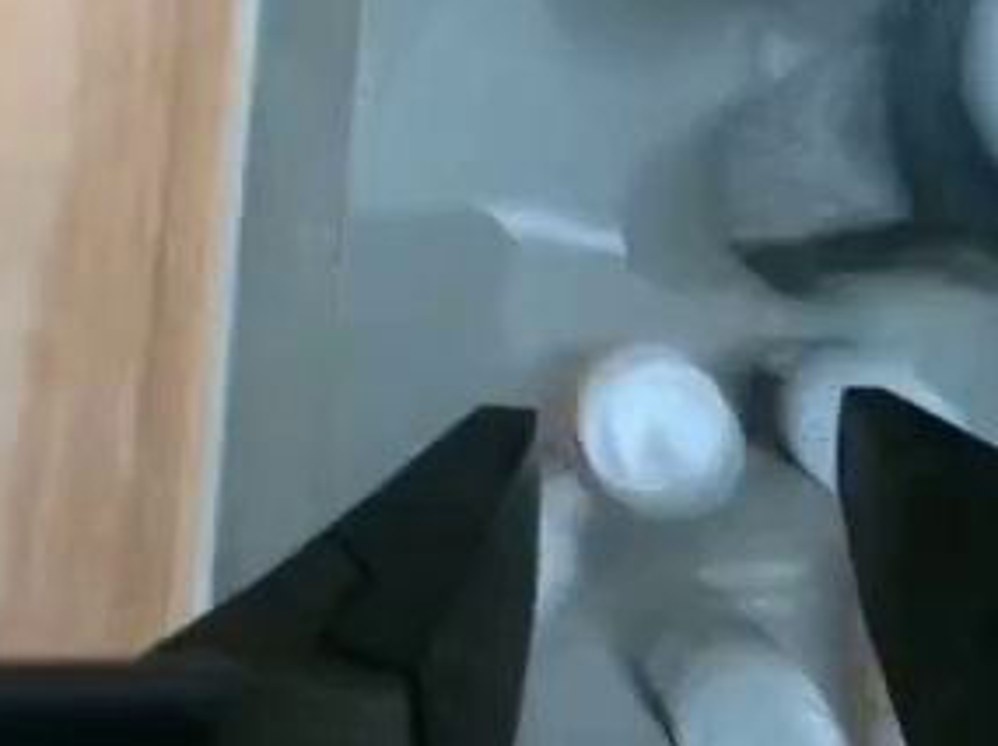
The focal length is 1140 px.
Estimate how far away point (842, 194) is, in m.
0.118
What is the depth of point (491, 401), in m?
0.164
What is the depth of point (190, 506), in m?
0.160
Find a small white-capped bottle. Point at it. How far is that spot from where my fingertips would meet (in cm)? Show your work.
Where the fingertips would meet: at (695, 429), depth ~ 10.9 cm
Small white-capped bottle: at (660, 436), depth ~ 12.9 cm
Forward = object depth - fingertip depth = 12.9 - 10.9 = 2.0 cm
Right of the fingertips ~ -0.2 cm
Down from the fingertips ~ 0.4 cm
Total distance = sqrt(forward**2 + right**2 + down**2) = sqrt(2.0**2 + (-0.2)**2 + 0.4**2) = 2.0 cm
